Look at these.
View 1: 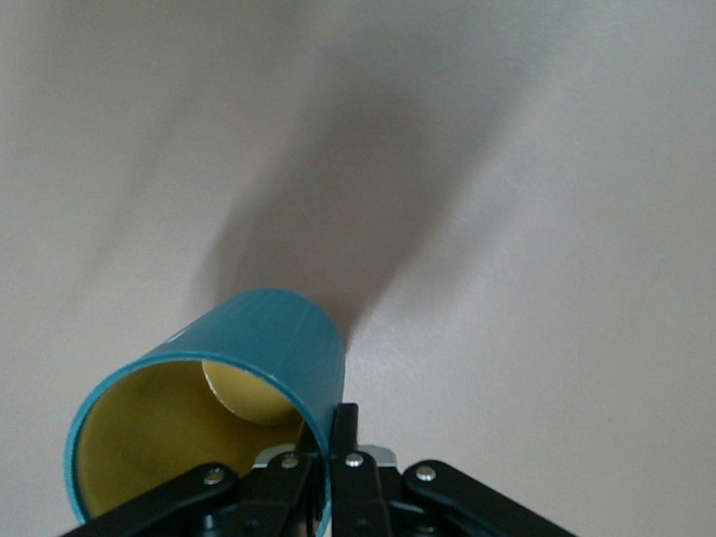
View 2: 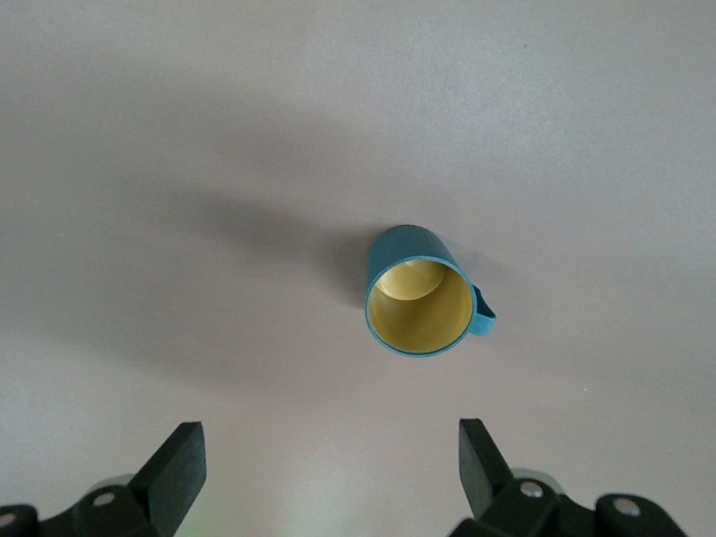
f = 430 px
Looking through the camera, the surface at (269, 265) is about 40.3 centimetres away.
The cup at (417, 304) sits 39.5 centimetres from the camera.
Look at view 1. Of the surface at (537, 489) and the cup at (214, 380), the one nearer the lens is the cup at (214, 380).
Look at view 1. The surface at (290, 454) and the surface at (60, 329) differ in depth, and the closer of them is the surface at (290, 454).
